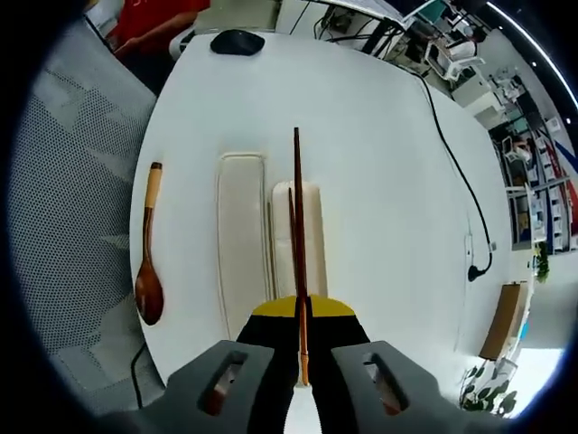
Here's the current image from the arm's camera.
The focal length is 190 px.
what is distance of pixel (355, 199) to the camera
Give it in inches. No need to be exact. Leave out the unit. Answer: 9
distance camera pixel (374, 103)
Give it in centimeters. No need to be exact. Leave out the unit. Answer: 29
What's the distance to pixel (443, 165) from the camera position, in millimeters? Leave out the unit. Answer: 313
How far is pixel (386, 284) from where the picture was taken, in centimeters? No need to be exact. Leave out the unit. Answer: 23
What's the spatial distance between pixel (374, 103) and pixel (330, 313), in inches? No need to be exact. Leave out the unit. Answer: 13
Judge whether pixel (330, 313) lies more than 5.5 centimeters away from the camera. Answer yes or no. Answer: Yes.
